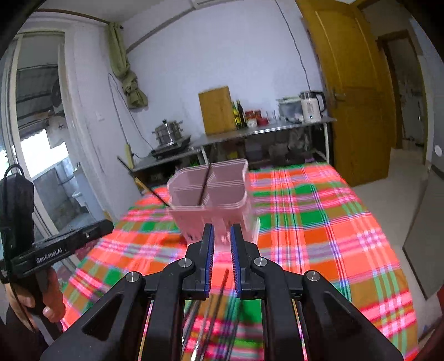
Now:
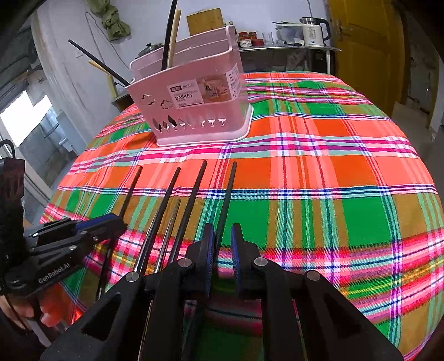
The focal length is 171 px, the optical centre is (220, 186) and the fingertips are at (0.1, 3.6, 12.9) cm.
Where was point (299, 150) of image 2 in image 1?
[289, 261]
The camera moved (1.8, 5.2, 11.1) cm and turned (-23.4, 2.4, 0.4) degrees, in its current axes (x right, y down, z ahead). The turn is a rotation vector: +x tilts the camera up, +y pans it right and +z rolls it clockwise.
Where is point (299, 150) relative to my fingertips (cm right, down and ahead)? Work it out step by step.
In image 1: (289, 261)
Lens distortion: too large to triangulate
Estimated depth ≈ 16.6 cm
Right of the camera ≈ 8.4 cm
Down from the camera ≈ -3.8 cm
From the fingertips = (right, down, depth) − fingertips = (8.4, -3.8, 16.6) − (0.1, 3.6, 12.9) = (8.3, -7.4, 3.7) cm
Between the fingers? no
